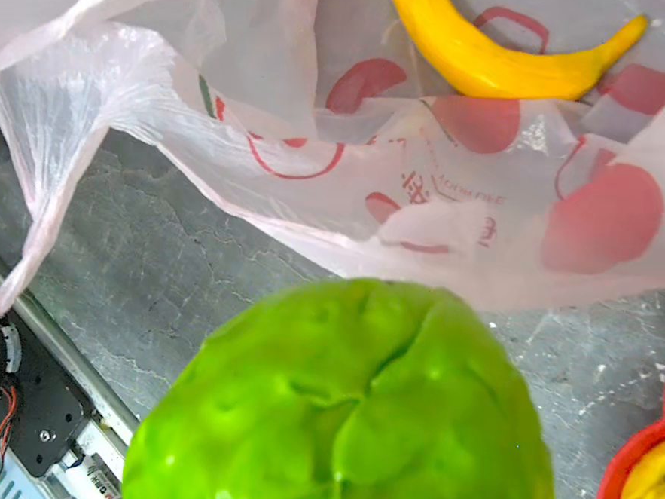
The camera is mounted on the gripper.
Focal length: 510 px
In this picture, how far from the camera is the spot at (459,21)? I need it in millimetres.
320 mm.
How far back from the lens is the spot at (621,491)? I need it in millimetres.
244 mm.
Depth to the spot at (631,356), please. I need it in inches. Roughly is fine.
11 in.
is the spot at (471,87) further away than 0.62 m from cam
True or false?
False.
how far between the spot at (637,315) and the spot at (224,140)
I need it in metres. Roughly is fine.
0.25 m.
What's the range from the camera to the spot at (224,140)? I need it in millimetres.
174 mm.
